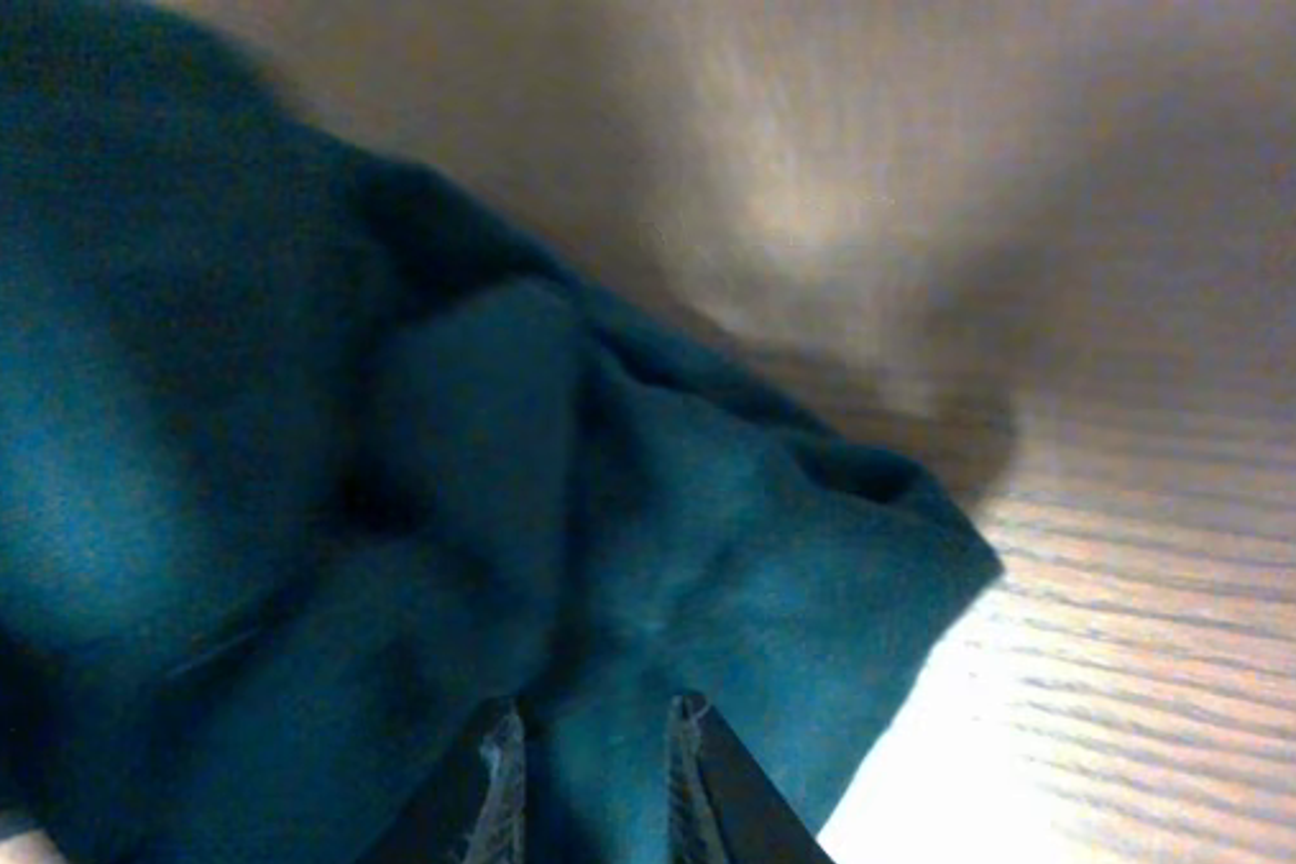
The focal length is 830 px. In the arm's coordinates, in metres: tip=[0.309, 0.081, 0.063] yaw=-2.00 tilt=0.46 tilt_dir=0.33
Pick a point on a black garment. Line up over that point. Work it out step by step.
Black garment: at (302, 484)
Spot straight below the gripper: (698, 617)
Offset right in the image ≈ -0.065 m
Offset up in the image ≈ 0.025 m
Image right, in the arm's axes = (cos(yaw), sin(yaw)) = (cos(-2.00), sin(-2.00)) = (-0.416, -0.909)
Image up, in the arm's axes = (-sin(yaw), cos(yaw)) = (0.909, -0.416)
Move = offset right * image right + offset up * image up = -0.065 * (-0.416, -0.909) + 0.025 * (0.909, -0.416) = (0.050, 0.049) m
New position = tip + move = (0.309, 0.081) + (0.050, 0.049) = (0.359, 0.130) m
Length of the move = sqrt(0.050^2 + 0.049^2) = 0.070 m
Lined up before moving (within 0.02 m)? 0.070 >= 0.02, so no
